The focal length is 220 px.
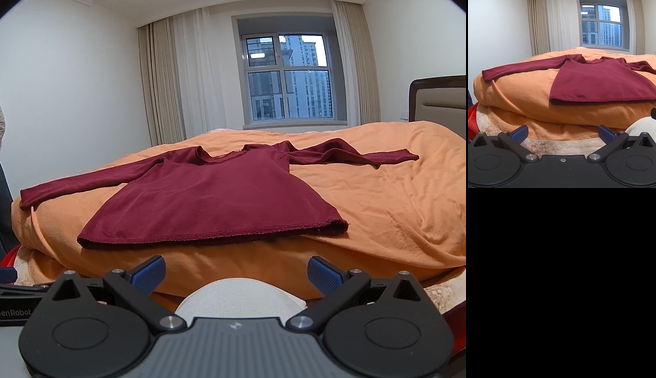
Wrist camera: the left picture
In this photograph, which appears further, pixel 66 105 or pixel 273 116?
pixel 273 116

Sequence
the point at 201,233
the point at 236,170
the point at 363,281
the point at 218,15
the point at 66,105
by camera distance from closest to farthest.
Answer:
the point at 363,281 → the point at 201,233 → the point at 236,170 → the point at 66,105 → the point at 218,15

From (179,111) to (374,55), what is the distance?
2.830 meters

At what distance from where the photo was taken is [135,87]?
2577mm

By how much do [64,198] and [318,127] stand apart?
114.70 inches

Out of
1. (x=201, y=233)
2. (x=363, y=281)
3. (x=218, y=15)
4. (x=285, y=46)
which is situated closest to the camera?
(x=363, y=281)

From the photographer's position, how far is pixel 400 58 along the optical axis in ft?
5.223

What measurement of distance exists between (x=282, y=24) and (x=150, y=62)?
205.5 cm

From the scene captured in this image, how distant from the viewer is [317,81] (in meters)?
3.083

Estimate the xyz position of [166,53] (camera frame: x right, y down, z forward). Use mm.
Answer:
(-925, -1924, 2615)

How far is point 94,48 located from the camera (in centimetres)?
171.1

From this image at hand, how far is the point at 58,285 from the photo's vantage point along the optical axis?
0.063 m

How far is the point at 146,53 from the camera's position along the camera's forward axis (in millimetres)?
2605

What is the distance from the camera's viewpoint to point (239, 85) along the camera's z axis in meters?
2.761

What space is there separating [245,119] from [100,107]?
1.864 metres

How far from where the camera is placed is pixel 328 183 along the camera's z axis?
0.384 meters

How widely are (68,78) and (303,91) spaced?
124.59 inches

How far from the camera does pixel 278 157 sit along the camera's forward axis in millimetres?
532

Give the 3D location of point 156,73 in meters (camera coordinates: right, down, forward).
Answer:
(-1.079, -1.655, 2.704)

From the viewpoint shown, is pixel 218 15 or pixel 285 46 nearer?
pixel 218 15

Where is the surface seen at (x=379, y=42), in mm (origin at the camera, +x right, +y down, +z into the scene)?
(1840, -1927, 1909)

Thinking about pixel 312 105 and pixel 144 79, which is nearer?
pixel 144 79

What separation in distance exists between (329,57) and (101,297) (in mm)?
3934
